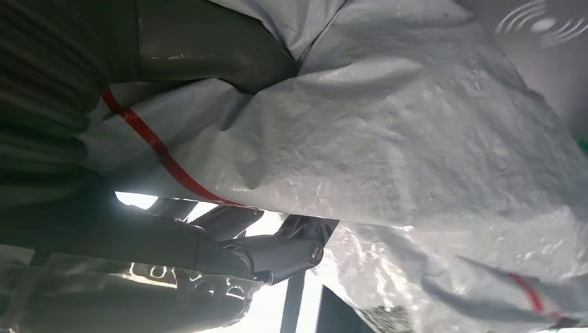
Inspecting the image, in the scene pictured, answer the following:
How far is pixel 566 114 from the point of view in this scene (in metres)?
0.323
